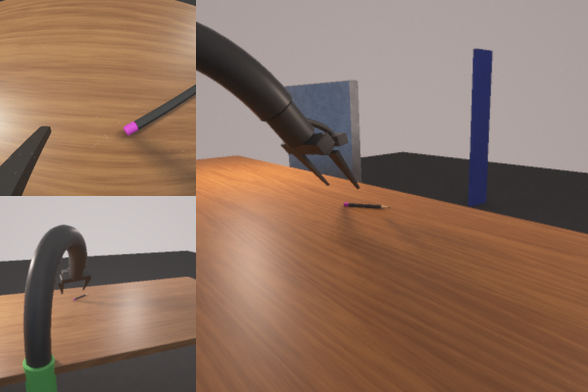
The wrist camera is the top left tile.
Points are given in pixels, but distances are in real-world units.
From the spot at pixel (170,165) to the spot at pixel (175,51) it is 0.12 metres.
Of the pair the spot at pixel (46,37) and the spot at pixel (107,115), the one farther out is the spot at pixel (46,37).
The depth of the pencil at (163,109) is 0.13 metres.
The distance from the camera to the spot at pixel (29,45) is 0.16 metres.
